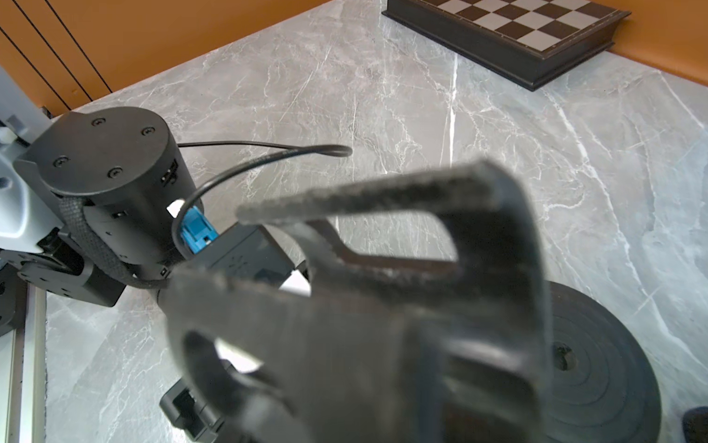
1. Does pixel <663, 120> appear deeper in the image than pixel <154, 1>? Write 1 for yes and 0 for no.
0
2. Does pixel <275, 93> appear deeper in the image than pixel <650, 407>? Write 1 for yes and 0 for no.
1
3. what is distance of pixel <37, 43> to the camera
Use cm. Number only.
44.5
4. Check whether the distance from the camera to pixel <72, 36> is below 20 cm. Write 1 for yes and 0 for no.
0
5. What's the distance between pixel <154, 1> and pixel <650, 407>, in cm? Number only.
73.4
6. Say the depth of pixel <464, 23>. Use cm. Number only.
43.8
